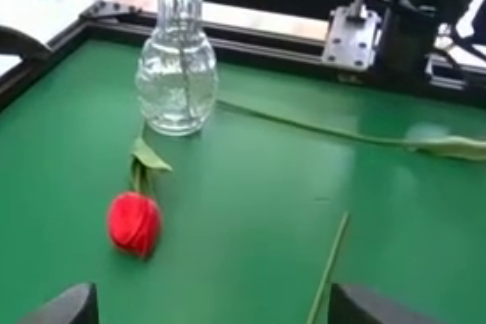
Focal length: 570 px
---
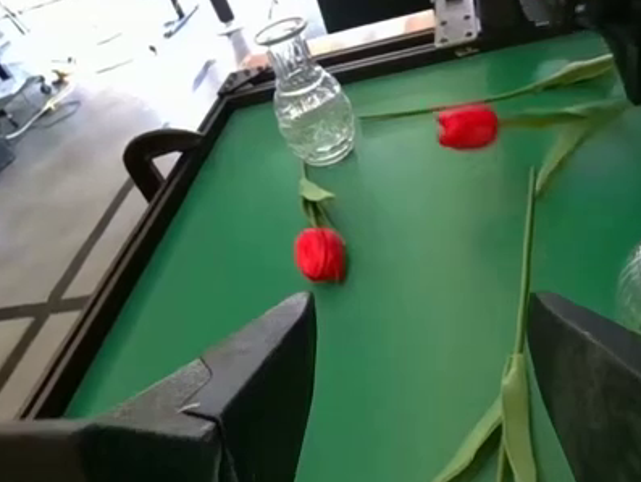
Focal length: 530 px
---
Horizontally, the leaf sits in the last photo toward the right.
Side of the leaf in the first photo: left.
